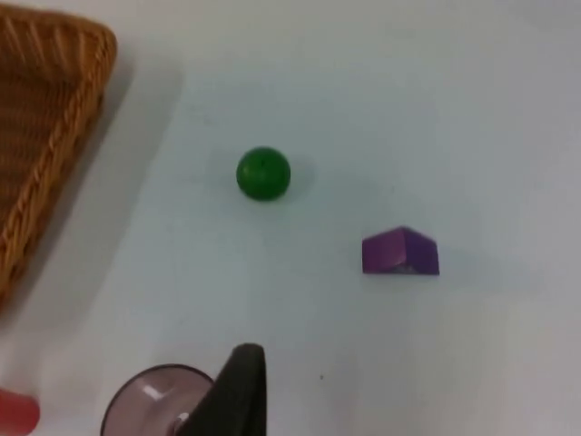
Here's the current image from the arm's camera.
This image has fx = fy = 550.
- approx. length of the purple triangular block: 5.8 cm.
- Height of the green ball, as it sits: 3.9 cm.
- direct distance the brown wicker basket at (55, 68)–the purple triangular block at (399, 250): 34.2 cm.
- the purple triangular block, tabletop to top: 3.5 cm.
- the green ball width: 4.3 cm.
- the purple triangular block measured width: 3.4 cm.
